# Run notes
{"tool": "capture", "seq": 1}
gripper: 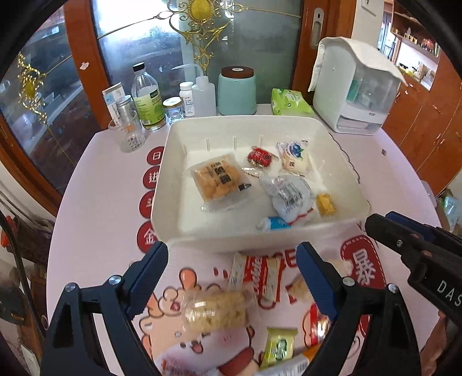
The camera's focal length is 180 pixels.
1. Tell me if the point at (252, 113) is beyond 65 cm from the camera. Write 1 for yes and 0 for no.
0
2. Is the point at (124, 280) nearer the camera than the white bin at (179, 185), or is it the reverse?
the point at (124, 280)
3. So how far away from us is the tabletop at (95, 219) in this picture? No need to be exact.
30 cm
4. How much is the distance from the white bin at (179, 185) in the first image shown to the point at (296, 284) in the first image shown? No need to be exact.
27 cm
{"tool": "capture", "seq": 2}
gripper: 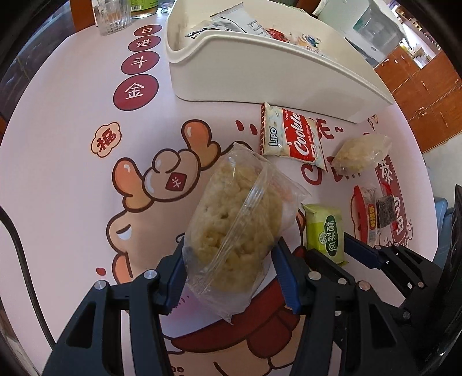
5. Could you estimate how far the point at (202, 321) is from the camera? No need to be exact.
12 cm
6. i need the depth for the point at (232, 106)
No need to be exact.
17 cm
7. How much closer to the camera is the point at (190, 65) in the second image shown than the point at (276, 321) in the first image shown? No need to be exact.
10 cm
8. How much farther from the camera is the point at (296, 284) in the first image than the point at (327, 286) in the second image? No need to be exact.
16 cm
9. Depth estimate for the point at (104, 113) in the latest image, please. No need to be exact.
14 cm
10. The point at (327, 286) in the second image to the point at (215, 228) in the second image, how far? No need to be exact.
7 cm
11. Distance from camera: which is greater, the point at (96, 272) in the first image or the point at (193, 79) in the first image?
the point at (193, 79) in the first image
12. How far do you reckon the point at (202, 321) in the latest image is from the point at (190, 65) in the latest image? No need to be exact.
21 cm
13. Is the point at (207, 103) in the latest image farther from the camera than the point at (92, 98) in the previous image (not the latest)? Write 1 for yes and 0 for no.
0
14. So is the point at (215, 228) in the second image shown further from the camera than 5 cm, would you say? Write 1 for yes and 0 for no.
1
